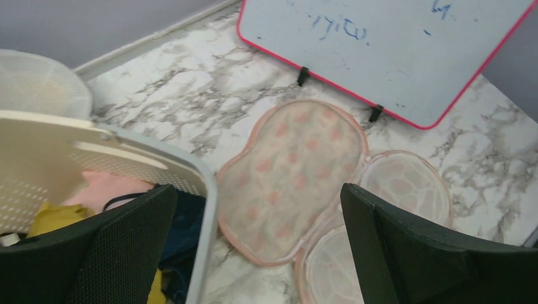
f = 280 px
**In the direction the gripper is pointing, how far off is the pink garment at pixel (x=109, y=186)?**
0.137 m

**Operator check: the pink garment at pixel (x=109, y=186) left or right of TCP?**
Left

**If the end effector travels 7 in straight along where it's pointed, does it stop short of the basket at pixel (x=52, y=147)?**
No

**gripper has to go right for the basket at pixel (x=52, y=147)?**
No

